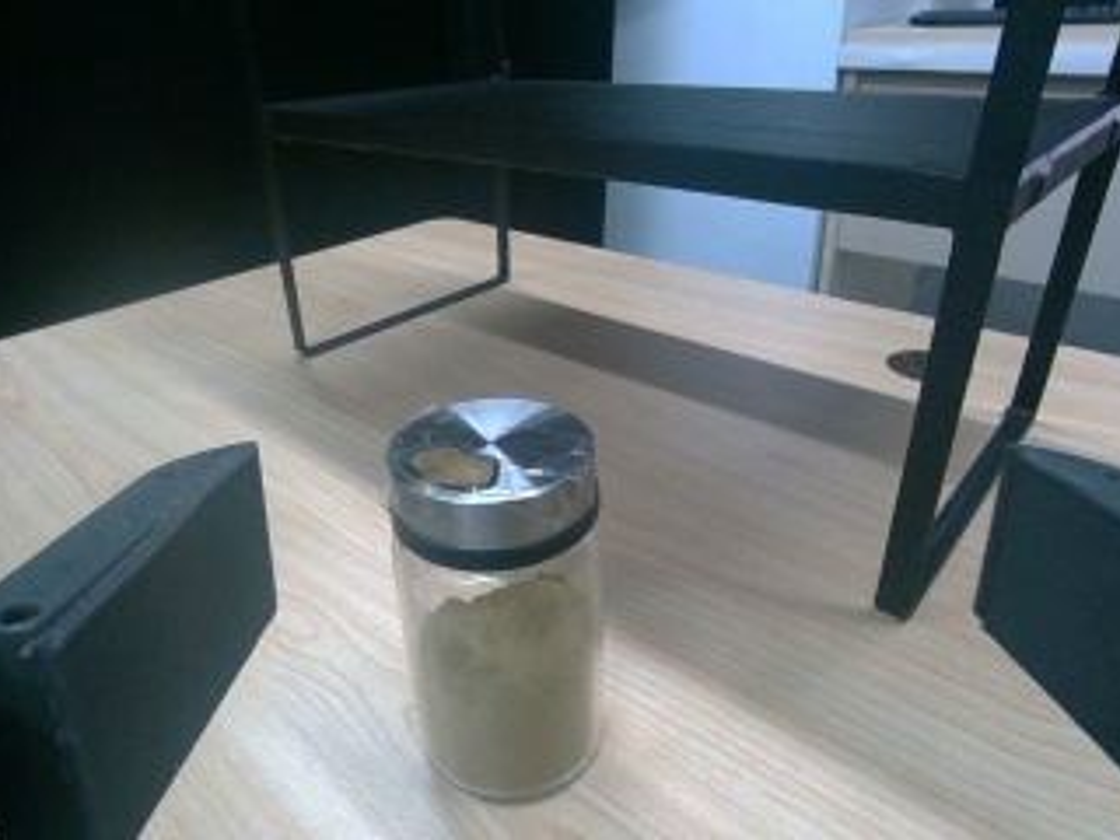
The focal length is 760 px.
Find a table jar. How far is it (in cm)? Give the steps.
Pixel: (491, 586)
Edge pixels: (399, 606), (598, 593)
Size in pixels = sqrt((598 - 399)**2 + (606 - 593)**2) = 199 px
Real size ~ 7.0 cm
Depth = focal length * real size / size in pixels = 760 * 7.0 / 199 = 26.7 cm
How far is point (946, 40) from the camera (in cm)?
148.3
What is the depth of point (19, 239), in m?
0.978
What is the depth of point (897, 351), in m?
0.653
